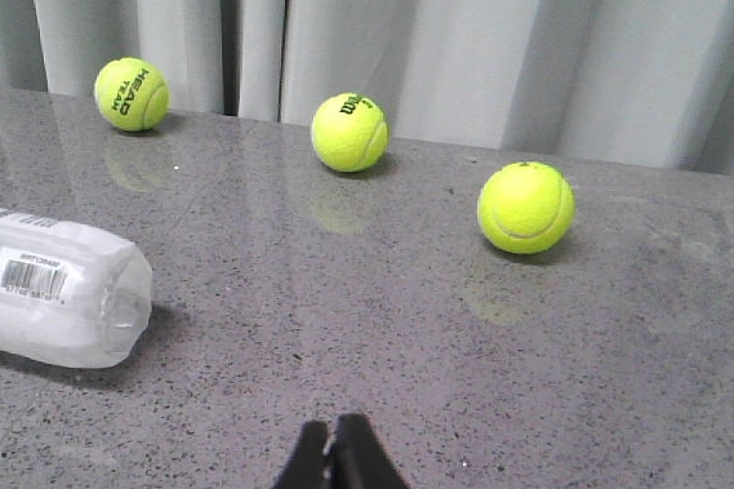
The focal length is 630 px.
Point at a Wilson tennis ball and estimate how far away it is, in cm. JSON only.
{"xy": [525, 207], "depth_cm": 44.3}
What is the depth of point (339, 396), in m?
0.343
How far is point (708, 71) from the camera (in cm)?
60.0
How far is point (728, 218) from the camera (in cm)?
55.6
